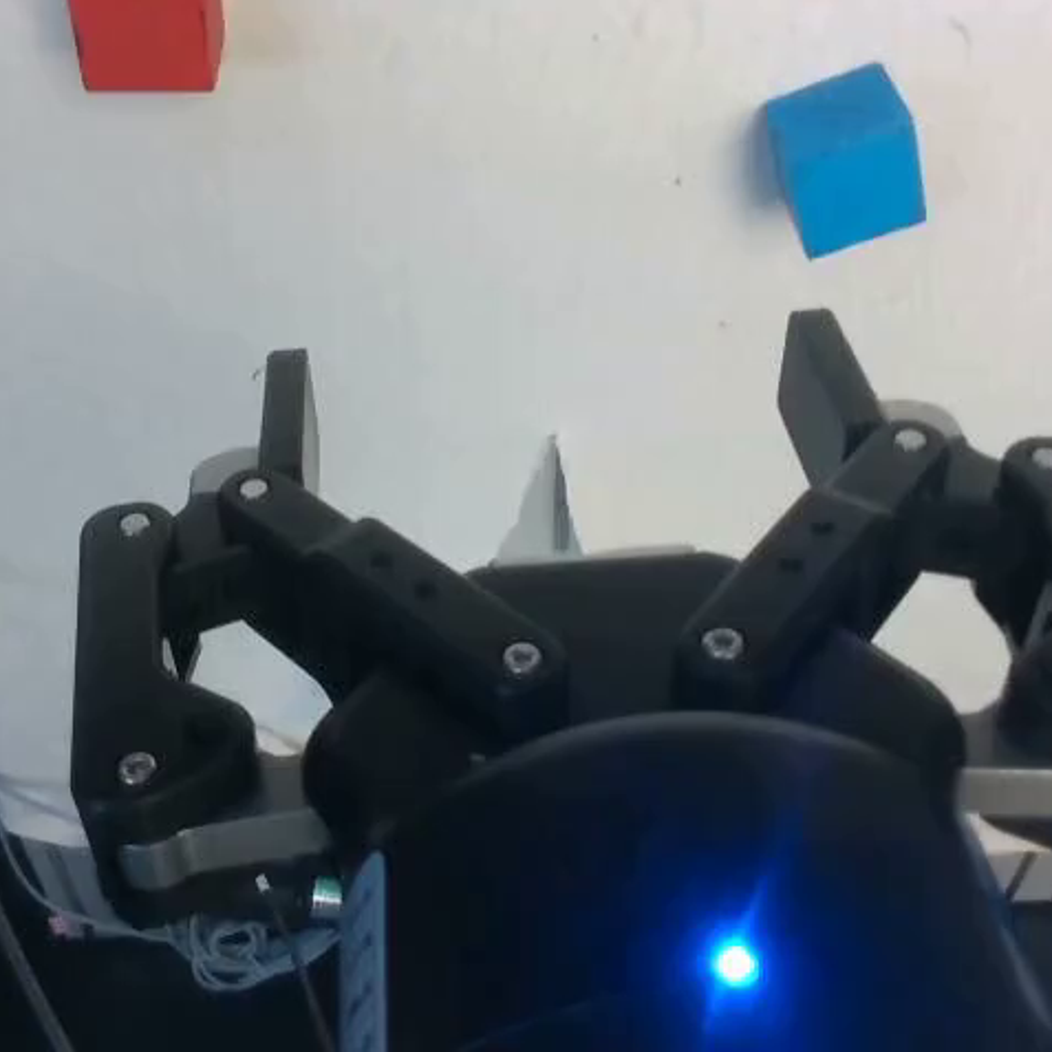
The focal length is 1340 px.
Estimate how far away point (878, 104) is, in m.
0.533
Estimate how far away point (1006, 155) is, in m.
0.584
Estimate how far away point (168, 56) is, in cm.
49.8
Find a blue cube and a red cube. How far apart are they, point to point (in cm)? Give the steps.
Blue cube: at (847, 155), depth ≈ 52.9 cm
Red cube: at (146, 38), depth ≈ 49.3 cm
Offset across the image ≈ 27.0 cm
Depth offset = 52.9 - 49.3 = 3.6 cm
Straight-line distance = √(offset across the image² + depth offset²) = √(27.0² + 3.6²) = 27.2 cm
